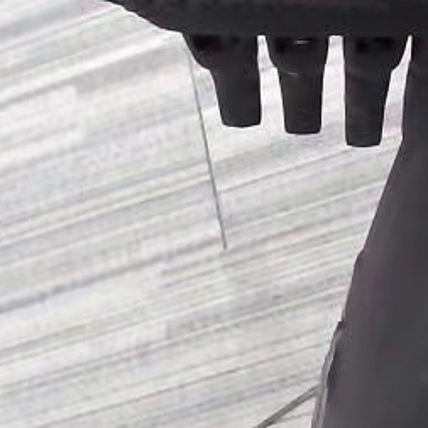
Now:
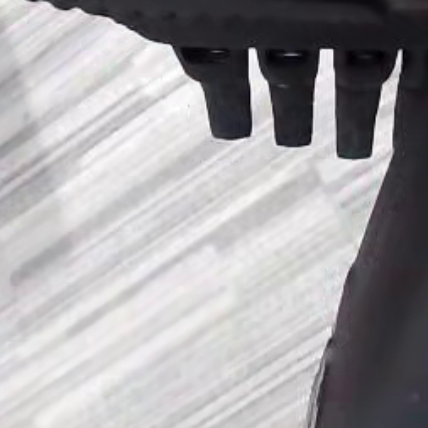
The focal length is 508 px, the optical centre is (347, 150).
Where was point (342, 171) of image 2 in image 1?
out of view
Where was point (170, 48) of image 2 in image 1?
moved
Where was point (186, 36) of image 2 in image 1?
on the gripper
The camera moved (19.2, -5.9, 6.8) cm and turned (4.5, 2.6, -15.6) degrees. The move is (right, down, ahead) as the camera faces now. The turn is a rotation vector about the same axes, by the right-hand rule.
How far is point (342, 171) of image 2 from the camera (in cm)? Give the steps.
Match in image 1: out of view, so can't triangulate
Depth by eye ≈ 70.0 cm
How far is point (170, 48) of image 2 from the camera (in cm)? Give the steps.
Match in image 1: it moved, so can't triangulate
Depth by eye ≈ 6.8 cm
